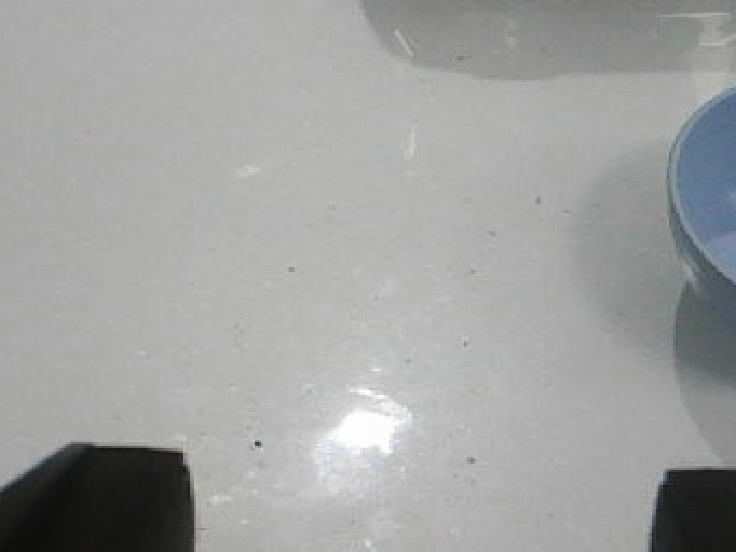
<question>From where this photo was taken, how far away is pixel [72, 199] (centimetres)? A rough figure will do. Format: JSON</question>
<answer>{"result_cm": 47}</answer>
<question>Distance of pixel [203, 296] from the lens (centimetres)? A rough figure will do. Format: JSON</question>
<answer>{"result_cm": 44}</answer>
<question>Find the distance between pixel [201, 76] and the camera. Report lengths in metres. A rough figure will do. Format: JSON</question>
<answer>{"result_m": 0.52}</answer>
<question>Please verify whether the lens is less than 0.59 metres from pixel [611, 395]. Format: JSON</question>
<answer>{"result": true}</answer>
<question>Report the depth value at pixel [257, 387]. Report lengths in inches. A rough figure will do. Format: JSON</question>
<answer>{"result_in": 16}</answer>
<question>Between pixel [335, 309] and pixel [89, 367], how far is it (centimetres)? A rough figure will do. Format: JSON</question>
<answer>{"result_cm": 10}</answer>
